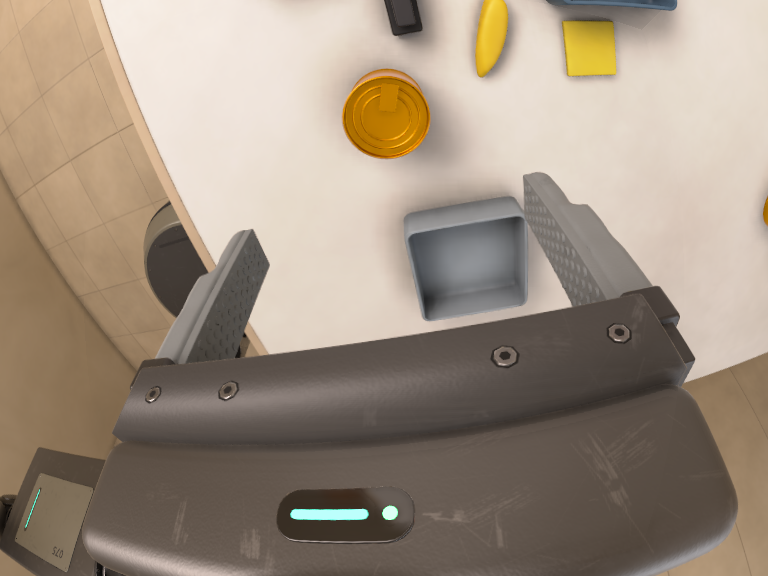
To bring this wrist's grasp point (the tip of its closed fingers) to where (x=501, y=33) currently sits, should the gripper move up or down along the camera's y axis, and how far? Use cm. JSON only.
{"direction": "up", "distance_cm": 20.1}

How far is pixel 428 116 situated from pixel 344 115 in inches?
2.74

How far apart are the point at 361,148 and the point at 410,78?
8.4 cm

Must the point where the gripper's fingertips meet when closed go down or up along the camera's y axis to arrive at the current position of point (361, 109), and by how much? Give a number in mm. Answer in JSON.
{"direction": "up", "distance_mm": 121}

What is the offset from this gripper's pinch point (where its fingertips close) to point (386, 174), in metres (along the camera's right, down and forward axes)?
(0.001, -0.092, 0.239)

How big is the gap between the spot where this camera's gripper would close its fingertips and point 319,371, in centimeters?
9.5

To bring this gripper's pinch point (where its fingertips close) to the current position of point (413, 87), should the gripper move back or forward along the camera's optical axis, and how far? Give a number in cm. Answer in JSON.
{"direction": "forward", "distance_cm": 12.8}

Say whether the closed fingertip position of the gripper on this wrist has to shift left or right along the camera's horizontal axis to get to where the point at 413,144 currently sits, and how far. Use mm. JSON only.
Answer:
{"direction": "right", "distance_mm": 24}

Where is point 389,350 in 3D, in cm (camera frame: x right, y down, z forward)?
(0.1, 1.1, 6.6)

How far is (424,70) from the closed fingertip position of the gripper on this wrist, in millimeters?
248

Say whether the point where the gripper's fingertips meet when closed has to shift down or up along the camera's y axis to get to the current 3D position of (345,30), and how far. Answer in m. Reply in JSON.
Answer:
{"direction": "up", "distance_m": 0.209}

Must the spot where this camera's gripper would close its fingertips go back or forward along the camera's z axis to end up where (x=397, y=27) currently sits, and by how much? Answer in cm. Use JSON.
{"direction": "forward", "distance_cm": 12.3}

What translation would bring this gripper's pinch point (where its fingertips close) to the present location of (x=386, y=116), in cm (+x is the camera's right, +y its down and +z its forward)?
(0.1, -11.6, 14.7)

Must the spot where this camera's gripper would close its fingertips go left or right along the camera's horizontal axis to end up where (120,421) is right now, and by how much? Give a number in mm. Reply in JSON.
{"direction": "left", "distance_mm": 58}

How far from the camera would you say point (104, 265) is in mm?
1392

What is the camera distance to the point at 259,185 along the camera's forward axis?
39.7cm

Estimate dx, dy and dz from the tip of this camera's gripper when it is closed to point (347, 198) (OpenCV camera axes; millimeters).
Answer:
(-41, -71, 258)

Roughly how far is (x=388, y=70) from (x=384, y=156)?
0.085 meters

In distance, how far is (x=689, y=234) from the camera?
1.370 ft

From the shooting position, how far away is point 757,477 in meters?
0.756
